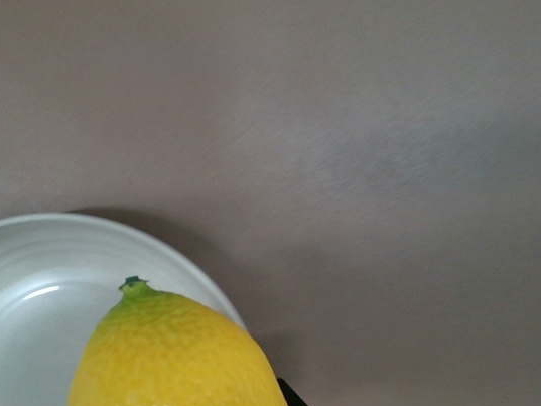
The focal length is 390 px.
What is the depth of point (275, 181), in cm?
19.8
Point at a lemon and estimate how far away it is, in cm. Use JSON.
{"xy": [182, 388], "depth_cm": 9.4}
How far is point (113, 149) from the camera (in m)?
0.196
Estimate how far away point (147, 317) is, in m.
0.111
